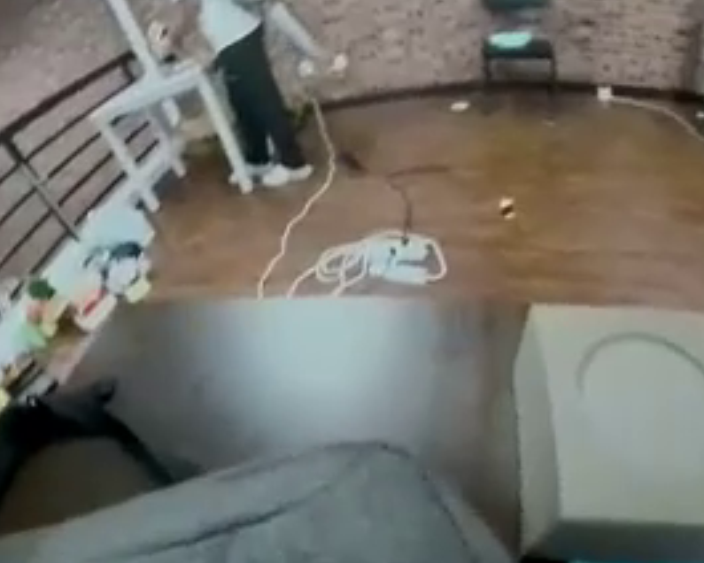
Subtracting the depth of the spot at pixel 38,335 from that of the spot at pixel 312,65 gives 1.38 m.
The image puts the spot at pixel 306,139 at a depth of 2.79 m.
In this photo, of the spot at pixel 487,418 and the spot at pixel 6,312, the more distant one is the spot at pixel 6,312.
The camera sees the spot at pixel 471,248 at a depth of 1.71 m.
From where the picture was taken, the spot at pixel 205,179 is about 2.66 m away.
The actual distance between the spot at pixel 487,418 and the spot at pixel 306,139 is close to 2.78 m.
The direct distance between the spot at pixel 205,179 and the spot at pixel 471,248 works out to 1.80 m.
